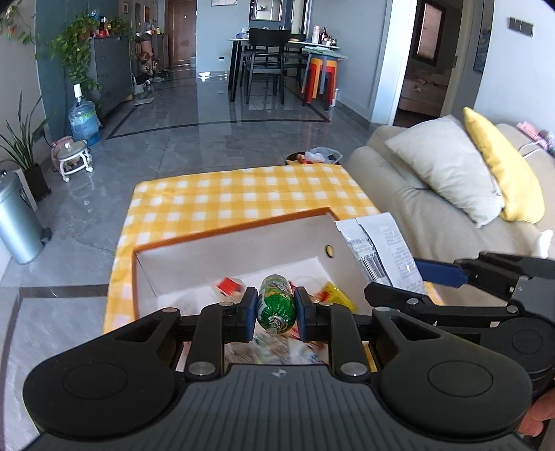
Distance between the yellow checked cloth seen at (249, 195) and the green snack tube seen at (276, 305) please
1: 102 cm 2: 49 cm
2: 49 cm
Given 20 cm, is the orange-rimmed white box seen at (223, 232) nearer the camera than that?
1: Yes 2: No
2: No
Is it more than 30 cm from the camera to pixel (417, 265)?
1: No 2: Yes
1: No
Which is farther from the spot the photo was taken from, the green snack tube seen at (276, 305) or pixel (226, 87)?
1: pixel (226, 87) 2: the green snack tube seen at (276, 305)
1: pixel (226, 87)
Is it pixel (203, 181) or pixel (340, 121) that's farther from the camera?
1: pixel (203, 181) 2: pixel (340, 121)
2: pixel (340, 121)
